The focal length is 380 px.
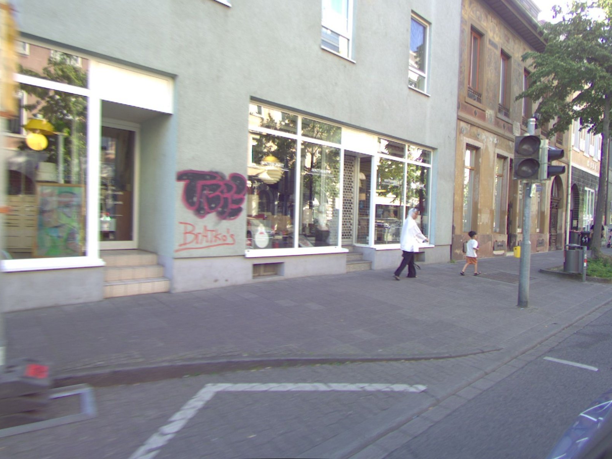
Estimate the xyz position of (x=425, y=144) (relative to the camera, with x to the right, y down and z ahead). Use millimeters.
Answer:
(3398, -2327, 10994)

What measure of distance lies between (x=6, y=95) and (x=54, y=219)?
3043mm

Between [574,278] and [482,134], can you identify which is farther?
[482,134]

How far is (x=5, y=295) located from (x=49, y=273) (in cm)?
51

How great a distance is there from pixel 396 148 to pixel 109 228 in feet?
25.5

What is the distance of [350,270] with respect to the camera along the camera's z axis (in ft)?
28.9

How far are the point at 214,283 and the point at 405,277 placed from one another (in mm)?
4306

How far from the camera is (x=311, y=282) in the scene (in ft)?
23.5

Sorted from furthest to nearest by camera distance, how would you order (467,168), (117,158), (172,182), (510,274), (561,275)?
1. (467,168)
2. (561,275)
3. (510,274)
4. (117,158)
5. (172,182)

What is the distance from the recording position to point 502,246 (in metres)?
14.9

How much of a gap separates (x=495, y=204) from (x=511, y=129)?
3.14m

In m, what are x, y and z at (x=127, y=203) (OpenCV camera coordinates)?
(-3.57, -0.50, 7.42)

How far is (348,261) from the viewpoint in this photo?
8.84 m

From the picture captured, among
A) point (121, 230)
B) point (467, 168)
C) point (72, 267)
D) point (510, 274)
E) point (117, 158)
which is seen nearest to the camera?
point (72, 267)

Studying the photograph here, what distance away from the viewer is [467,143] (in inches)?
505

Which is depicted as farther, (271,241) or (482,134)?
(482,134)

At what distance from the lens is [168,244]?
6.07 m

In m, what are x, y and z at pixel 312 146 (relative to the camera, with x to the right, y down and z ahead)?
(0.15, -1.97, 9.39)

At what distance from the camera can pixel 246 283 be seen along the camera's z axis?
6770 mm

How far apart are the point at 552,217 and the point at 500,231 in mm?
5950

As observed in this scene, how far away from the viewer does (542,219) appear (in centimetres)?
1880

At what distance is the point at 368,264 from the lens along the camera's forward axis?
369 inches

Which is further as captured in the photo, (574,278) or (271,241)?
(574,278)
